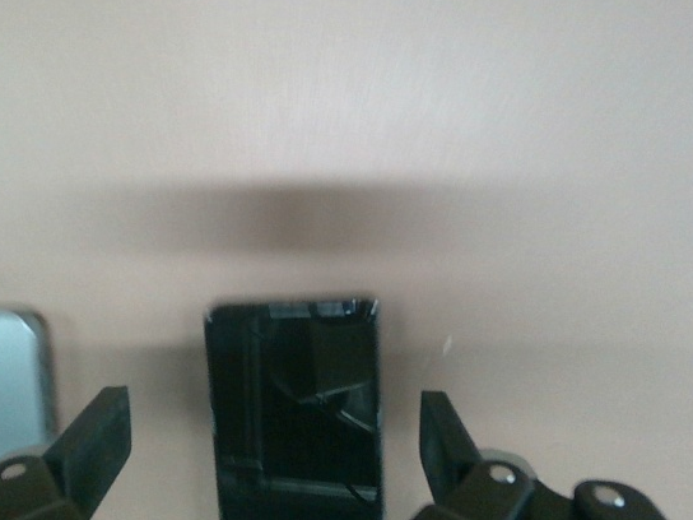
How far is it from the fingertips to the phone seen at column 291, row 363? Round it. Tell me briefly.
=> Measured from the fingertips, the phone seen at column 291, row 363 is 2 inches away.
